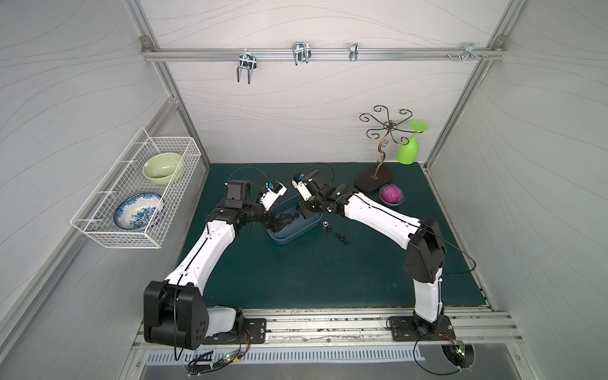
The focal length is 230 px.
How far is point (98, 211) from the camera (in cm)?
58.2
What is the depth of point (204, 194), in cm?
112.0
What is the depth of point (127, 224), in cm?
61.8
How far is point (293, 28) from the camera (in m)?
0.772
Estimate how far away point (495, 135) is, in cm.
82.7
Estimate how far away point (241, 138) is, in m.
1.137
